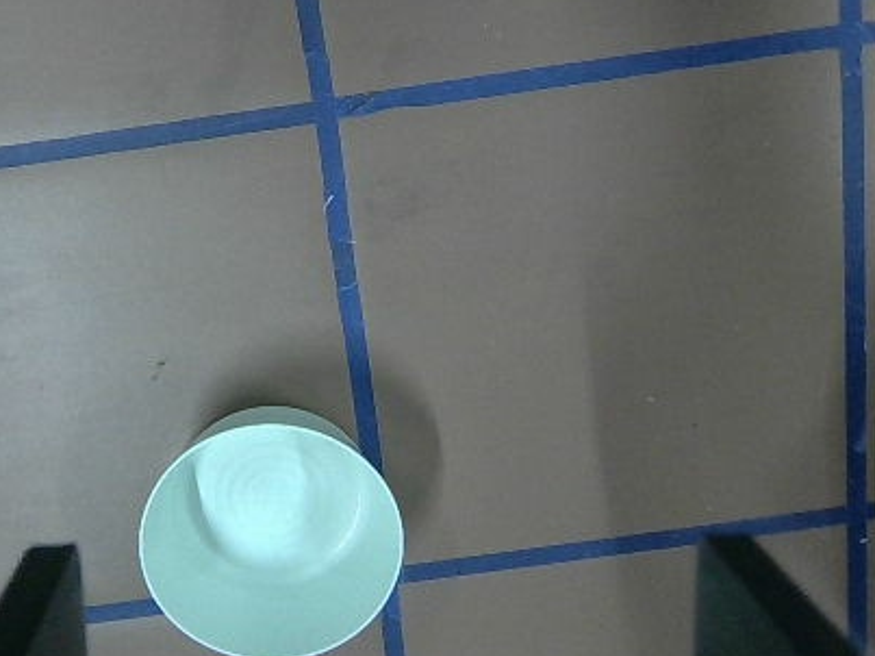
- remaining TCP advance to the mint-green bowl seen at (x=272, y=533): 0.324 metres
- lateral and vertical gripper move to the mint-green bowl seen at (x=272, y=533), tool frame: left: 0.031 metres; down: 0.145 metres
